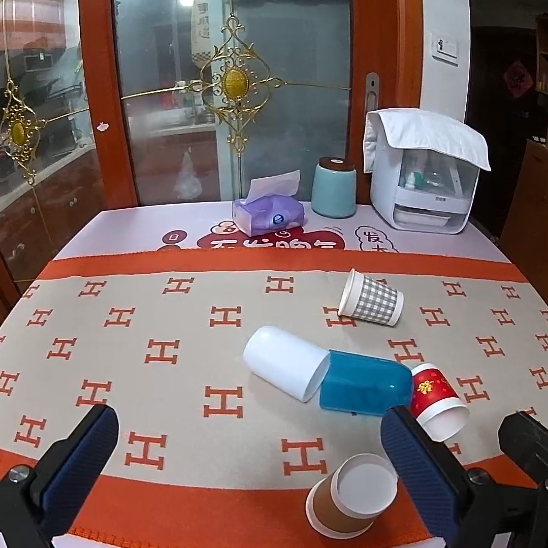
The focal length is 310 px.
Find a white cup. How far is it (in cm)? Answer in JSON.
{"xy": [288, 361], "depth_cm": 34.1}
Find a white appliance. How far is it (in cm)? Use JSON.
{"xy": [423, 159], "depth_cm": 56.4}
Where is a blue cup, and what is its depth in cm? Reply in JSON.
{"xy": [358, 384], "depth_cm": 30.9}
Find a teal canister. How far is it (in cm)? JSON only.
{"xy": [336, 178], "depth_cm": 64.4}
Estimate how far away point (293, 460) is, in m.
0.305
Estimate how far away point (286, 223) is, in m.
0.651
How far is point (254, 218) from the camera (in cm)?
62.1
